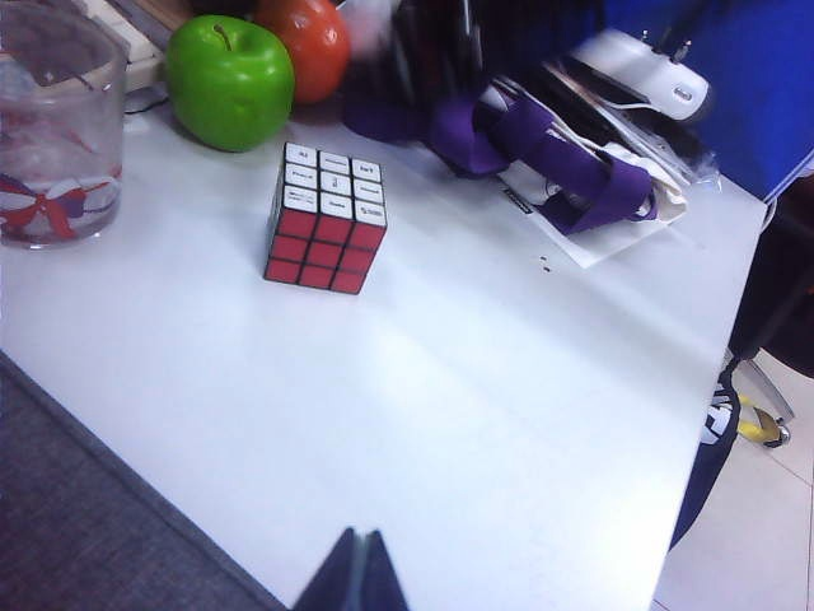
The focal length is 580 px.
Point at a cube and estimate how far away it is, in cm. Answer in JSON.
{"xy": [328, 215], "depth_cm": 29.2}
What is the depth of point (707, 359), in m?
0.43
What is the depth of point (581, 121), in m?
0.49
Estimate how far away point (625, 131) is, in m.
0.51
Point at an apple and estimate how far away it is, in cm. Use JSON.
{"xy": [230, 73], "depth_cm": 33.8}
